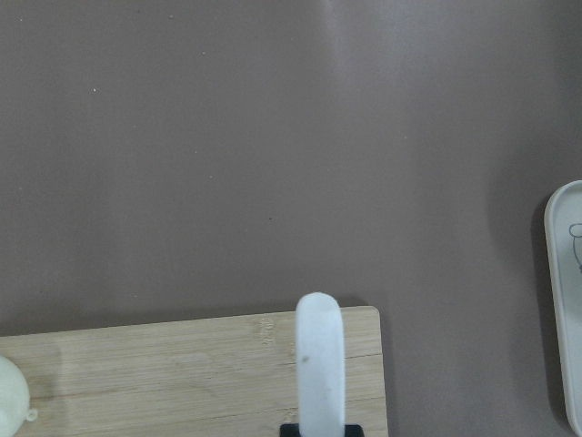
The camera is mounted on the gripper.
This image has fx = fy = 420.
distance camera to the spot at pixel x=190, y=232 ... 0.31 metres
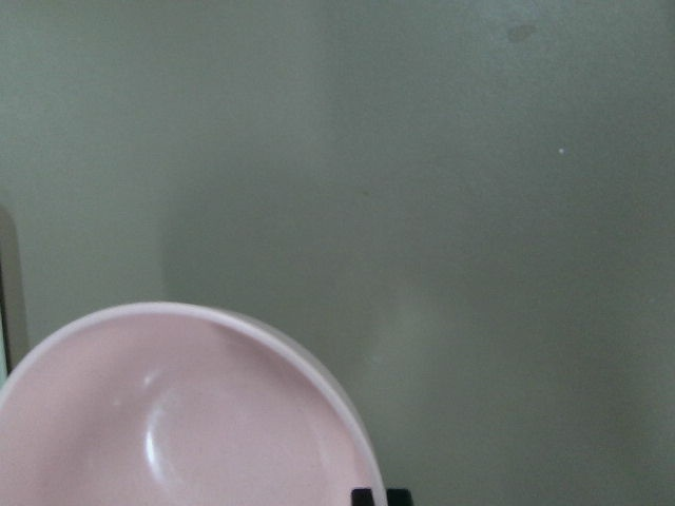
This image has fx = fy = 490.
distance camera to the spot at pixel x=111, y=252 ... 0.33 metres
